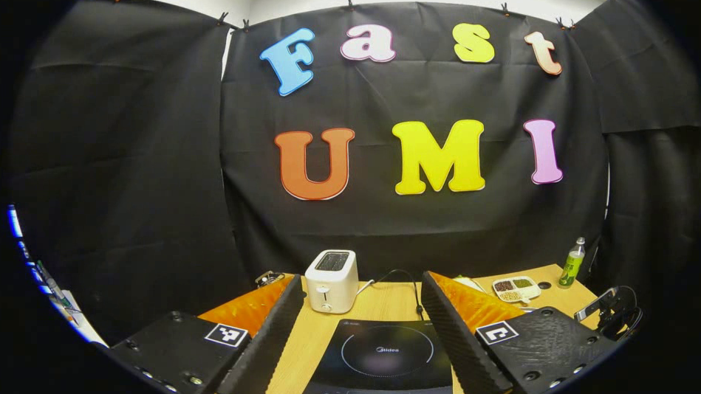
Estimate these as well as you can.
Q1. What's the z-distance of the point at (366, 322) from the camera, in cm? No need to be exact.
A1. 51

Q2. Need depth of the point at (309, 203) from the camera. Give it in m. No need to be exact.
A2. 0.86

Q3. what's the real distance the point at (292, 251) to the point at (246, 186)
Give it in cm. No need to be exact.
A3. 34

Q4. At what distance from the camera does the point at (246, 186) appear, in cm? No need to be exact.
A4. 87

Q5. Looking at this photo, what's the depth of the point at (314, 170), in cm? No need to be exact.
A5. 84

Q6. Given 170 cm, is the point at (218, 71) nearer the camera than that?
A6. yes

